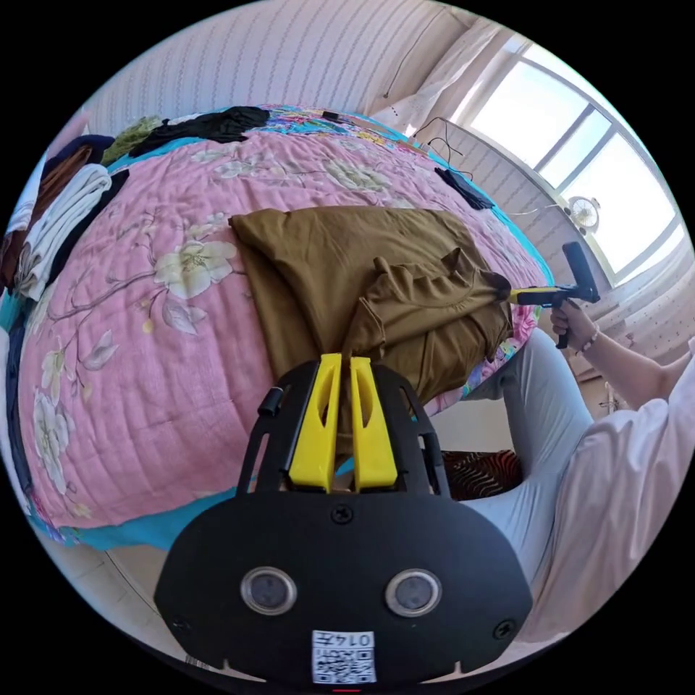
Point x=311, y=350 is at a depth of 18.0 centimeters.
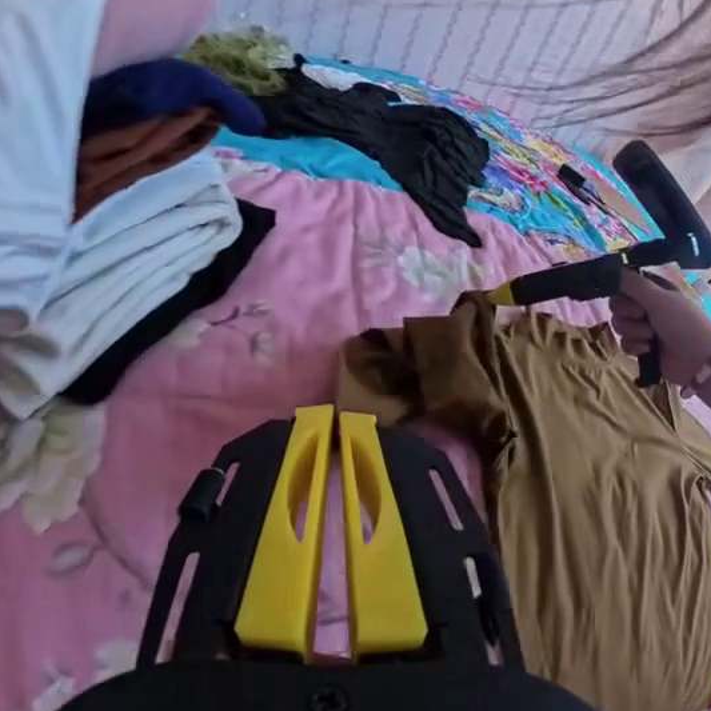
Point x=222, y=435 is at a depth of 28.8 centimeters.
